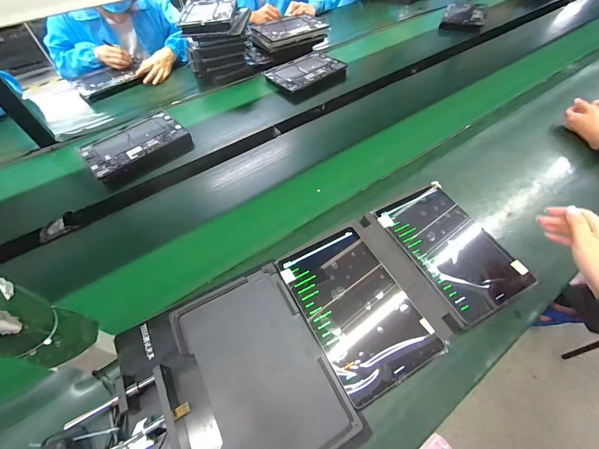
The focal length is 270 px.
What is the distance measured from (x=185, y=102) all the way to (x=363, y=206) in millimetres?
725

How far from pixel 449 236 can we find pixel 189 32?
0.938m

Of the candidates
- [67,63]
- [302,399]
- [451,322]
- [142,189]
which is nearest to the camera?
[302,399]

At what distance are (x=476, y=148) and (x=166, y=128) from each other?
85.9 cm

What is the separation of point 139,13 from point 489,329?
1.496m

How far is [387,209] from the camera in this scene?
56.6 cm

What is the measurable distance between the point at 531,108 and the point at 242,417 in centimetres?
111.1

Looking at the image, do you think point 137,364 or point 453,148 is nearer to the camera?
point 137,364

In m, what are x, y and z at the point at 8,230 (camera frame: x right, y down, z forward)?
(-0.747, 0.016, 0.705)

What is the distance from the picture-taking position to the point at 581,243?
1.272 feet

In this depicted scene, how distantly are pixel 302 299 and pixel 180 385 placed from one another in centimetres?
21.8

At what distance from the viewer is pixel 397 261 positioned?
1.649ft

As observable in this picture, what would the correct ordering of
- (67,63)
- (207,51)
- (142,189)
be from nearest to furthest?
(142,189) → (207,51) → (67,63)

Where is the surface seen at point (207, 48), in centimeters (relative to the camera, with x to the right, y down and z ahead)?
(-29.3, -55.9, 87.1)

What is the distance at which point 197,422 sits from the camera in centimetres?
37.8

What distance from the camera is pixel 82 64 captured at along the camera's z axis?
1046 mm

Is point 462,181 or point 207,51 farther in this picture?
point 207,51

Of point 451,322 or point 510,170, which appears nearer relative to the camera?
point 451,322

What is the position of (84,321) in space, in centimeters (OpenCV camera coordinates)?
(-29.4, 13.2, 37.5)

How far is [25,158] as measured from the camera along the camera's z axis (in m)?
0.741

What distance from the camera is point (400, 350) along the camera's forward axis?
16.32 inches

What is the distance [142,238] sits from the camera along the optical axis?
2.308 feet

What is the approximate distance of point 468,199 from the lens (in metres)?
0.656
